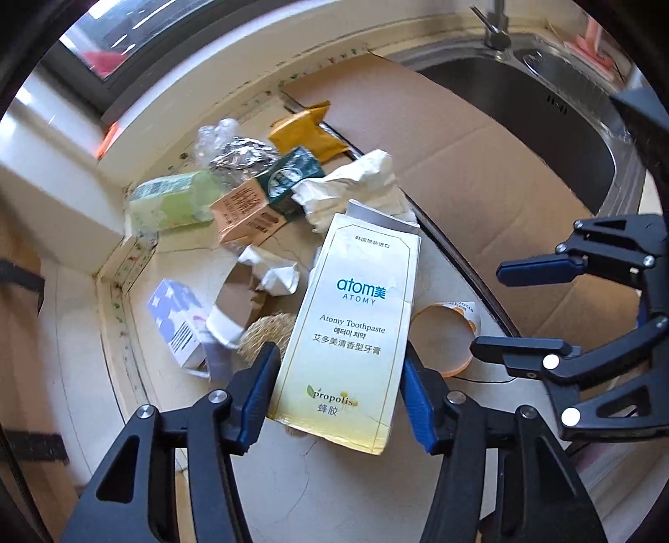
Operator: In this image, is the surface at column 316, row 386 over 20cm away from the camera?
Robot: No.
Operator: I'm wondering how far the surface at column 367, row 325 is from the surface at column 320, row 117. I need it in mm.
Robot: 219mm.
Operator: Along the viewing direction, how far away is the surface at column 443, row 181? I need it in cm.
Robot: 19.9cm.
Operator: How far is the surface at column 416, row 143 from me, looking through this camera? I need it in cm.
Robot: 21.5cm.
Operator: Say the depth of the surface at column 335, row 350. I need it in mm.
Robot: 106mm.
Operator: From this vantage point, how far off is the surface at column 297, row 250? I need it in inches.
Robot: 8.8in.
